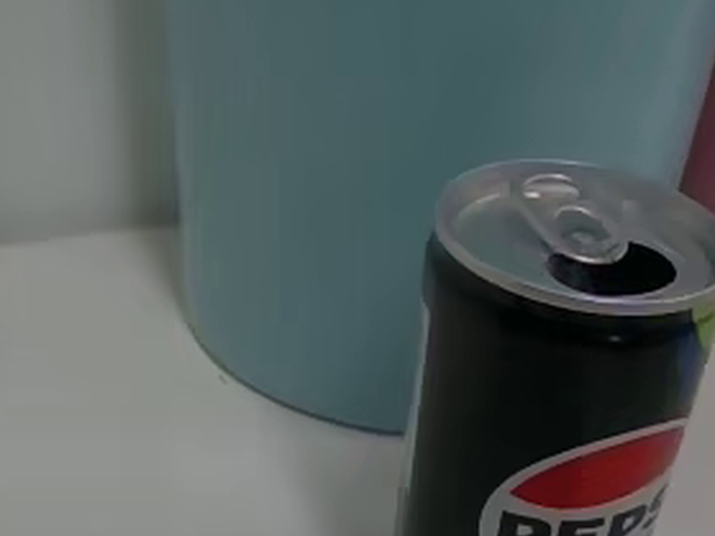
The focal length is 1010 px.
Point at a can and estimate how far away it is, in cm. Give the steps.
Position in the image: (562, 444)
Edges: (412, 410), (672, 471)
Size in pixels = √((672 − 412)² + (471 − 410)²) = 267 px
True size ≈ 4.8 cm
Distance = focal length × true size / size in pixels = 1010 × 4.8 / 267 = 18.2 cm
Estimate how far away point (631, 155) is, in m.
0.25
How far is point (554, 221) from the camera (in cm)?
17.4
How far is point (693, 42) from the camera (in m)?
0.25
